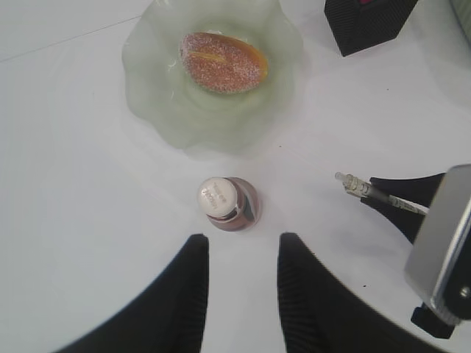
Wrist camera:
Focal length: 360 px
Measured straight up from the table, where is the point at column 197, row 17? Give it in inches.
1.1
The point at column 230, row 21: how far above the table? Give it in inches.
0.7
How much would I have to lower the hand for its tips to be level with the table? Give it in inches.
12.8
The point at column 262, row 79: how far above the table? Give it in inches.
1.2
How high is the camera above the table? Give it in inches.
17.7
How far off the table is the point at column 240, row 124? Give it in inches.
0.7
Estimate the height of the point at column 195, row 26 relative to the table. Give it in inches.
0.8
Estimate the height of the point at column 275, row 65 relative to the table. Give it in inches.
0.9
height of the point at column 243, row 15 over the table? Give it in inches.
1.1
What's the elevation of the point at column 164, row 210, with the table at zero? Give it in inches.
0.0
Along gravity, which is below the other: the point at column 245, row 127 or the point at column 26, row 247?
point at column 26, row 247
